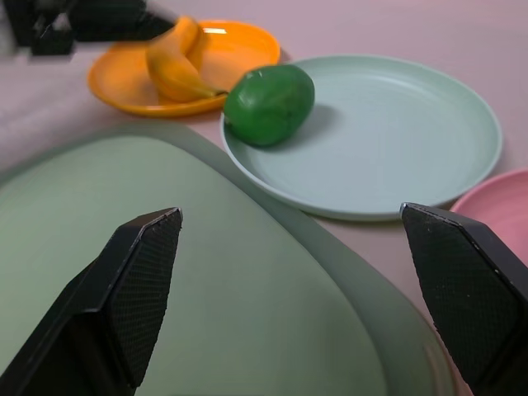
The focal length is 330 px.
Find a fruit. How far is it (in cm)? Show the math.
Location: (270, 102)
Edges: (239, 138), (300, 69)
Size in the image = sqrt((300 - 239)^2 + (138 - 69)^2) = 92 px
Real size: about 6.8 cm
Depth = focal length * real size / size in the image = 330 * 6.8 / 92 = 24.4 cm
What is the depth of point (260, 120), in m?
0.23
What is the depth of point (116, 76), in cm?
34.8
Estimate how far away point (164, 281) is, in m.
0.09
